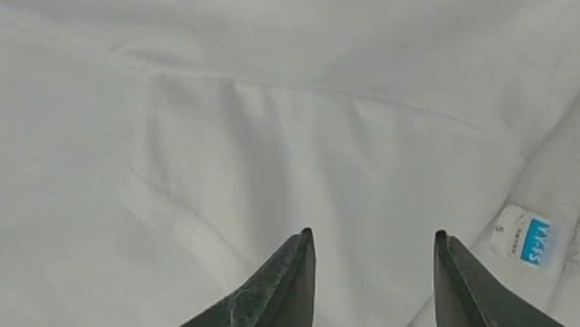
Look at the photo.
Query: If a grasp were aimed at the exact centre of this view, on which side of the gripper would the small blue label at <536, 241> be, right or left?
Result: right
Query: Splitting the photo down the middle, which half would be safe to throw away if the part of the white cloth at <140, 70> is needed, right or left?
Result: right
